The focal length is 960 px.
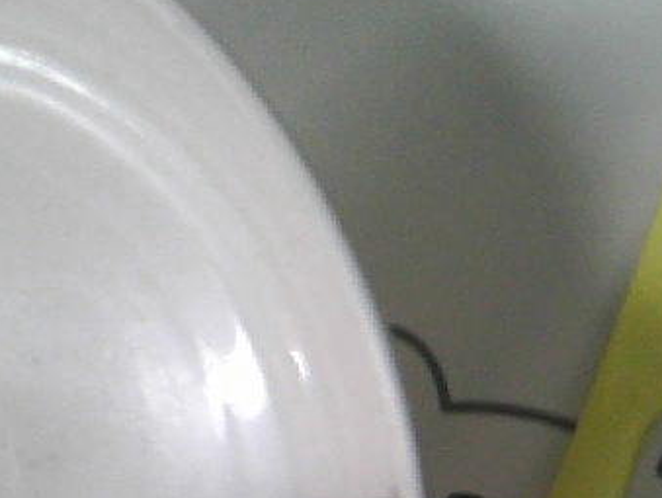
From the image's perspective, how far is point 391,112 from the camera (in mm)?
219

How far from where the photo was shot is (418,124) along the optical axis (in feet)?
0.705

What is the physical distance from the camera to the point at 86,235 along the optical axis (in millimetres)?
162

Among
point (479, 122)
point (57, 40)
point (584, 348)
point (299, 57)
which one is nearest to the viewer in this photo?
point (57, 40)

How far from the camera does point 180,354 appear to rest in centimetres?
15.9

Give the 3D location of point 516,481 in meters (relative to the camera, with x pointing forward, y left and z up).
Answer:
(0.189, -0.037, -0.047)

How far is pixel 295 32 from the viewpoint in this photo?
23.4 centimetres

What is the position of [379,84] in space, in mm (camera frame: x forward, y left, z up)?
(221, -11, 37)

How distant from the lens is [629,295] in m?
0.184

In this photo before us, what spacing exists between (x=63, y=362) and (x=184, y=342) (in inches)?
0.86

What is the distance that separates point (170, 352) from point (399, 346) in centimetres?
6.2

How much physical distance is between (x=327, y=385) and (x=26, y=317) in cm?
5.4

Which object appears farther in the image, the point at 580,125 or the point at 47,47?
the point at 580,125

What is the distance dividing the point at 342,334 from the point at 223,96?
1.58 inches

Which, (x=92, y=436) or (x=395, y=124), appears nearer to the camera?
(x=92, y=436)

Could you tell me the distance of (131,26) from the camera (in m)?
0.149

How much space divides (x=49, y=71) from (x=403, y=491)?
8.9cm

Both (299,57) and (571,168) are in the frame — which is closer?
(571,168)

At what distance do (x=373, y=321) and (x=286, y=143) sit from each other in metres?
0.030

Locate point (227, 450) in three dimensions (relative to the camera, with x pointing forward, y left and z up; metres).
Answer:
(0.156, 0.017, -0.033)

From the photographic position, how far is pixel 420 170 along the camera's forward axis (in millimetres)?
212

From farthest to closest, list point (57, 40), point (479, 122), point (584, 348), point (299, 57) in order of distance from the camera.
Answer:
point (299, 57) > point (479, 122) > point (584, 348) > point (57, 40)

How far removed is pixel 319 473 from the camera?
0.148 metres
